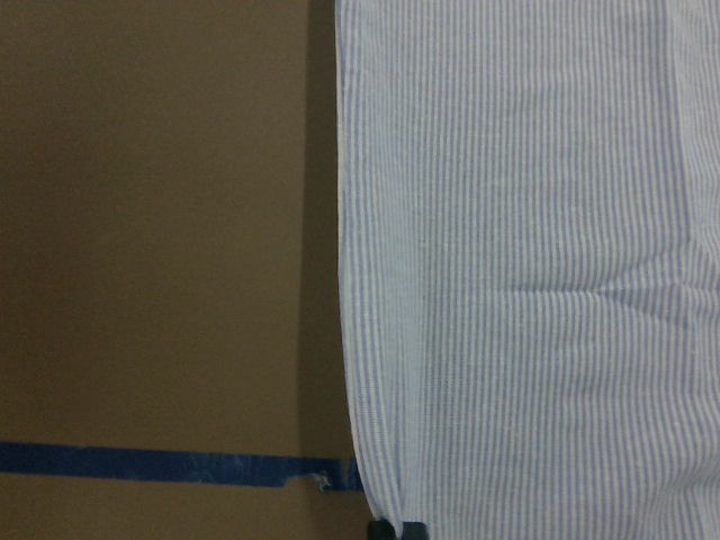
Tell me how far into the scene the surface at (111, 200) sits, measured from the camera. 8.0 in
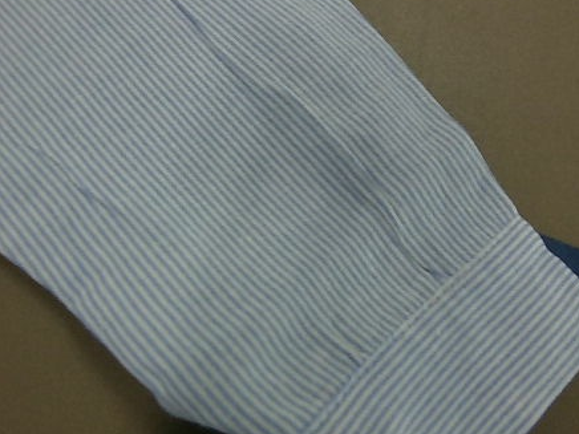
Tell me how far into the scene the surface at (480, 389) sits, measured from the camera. 6.9 in
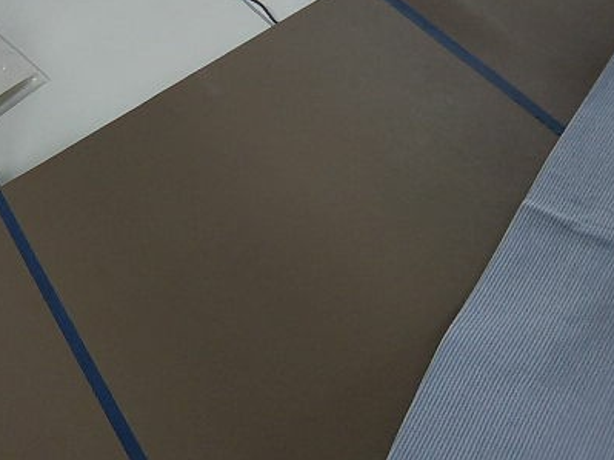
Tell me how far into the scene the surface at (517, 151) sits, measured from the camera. 22.7 in
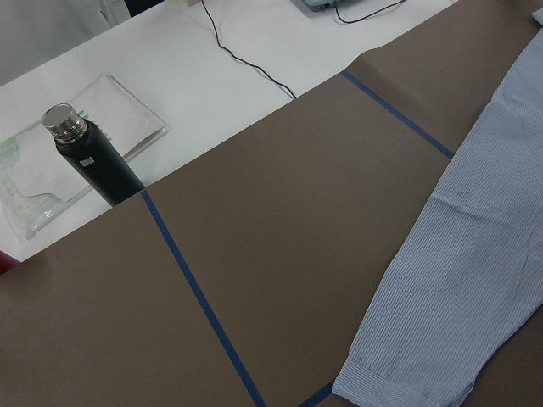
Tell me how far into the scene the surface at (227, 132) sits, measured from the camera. 32.0 in
